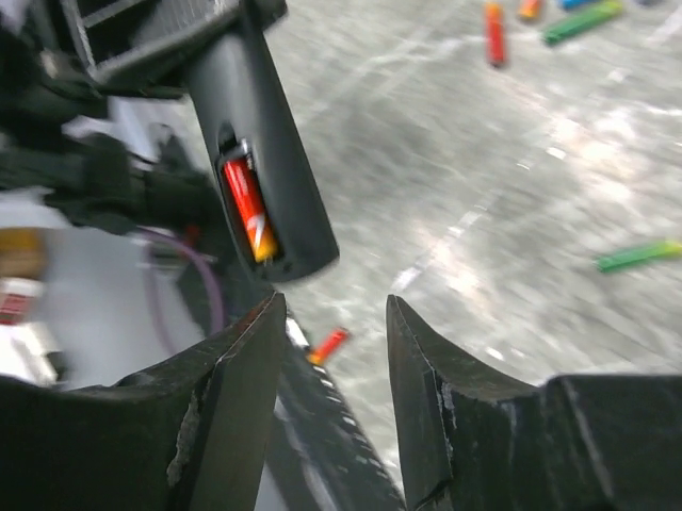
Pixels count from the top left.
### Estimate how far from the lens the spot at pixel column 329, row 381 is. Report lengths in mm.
374 mm.

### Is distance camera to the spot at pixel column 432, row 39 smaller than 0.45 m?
Yes.

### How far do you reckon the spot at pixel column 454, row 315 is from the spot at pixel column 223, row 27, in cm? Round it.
24 cm.

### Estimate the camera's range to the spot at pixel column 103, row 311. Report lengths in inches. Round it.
24 in.

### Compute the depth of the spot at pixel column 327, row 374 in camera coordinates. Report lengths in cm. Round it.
38 cm.

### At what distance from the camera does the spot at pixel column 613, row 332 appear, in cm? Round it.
25 cm.

